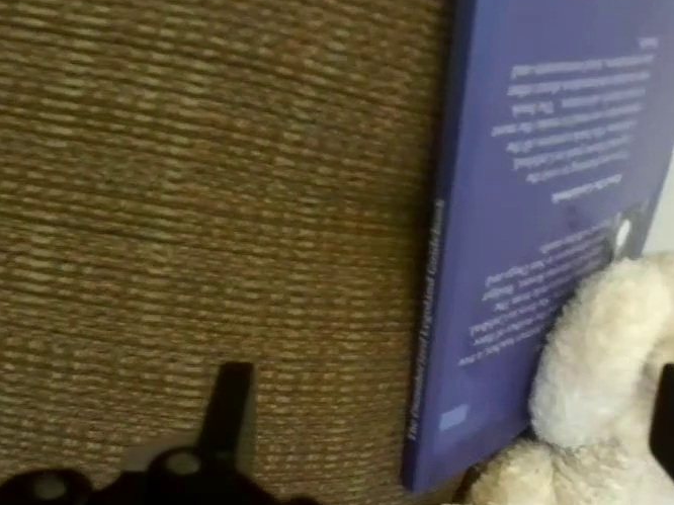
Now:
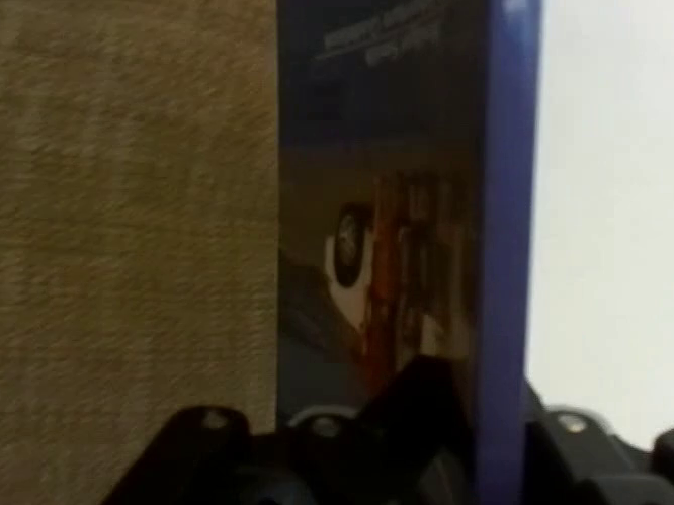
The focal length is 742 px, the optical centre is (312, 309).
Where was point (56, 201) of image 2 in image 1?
[95, 171]
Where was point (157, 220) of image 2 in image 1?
[224, 204]
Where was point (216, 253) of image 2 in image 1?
[301, 254]
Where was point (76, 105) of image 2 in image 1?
[129, 45]
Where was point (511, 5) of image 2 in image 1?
moved
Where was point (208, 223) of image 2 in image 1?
[295, 213]
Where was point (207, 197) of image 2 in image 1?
[296, 179]
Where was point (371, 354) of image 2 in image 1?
moved
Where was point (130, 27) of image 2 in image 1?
out of view
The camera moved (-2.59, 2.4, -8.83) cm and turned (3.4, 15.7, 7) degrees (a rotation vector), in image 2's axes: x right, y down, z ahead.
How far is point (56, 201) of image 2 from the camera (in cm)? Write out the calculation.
In image 1: (95, 171)
Lens distortion: small
Without the rotation = (95, 171) rotated by (-3.4, -15.7, -7) degrees = (-163, 245)
Parallax in x = -163 - 56 = -219 px
Pixels from centre = -163 - 312 = -475 px
Depth = (focal length * move right - pixels from centre * move ahead) / parallax = (742 * (-2.59) - (-475) * (-8.83)) / (-219) = (-1921.78 - 4194.25) / (-219) = -6116.03 / (-219) = 27.9 cm
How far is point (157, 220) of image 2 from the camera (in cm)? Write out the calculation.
In image 1: (224, 204)
Lens distortion: small
Without the rotation = (224, 204) rotated by (-3.4, -15.7, -7) degrees = (-4, 268)
Parallax in x = -4 - 157 = -161 px
Pixels from centre = -4 - 312 = -316 px
Depth = (focal length * move right - pixels from centre * move ahead) / parallax = (742 * (-2.59) - (-316) * (-8.83)) / (-161) = (-1921.78 - 2790.28) / (-161) = -4712.06 / (-161) = 29.3 cm
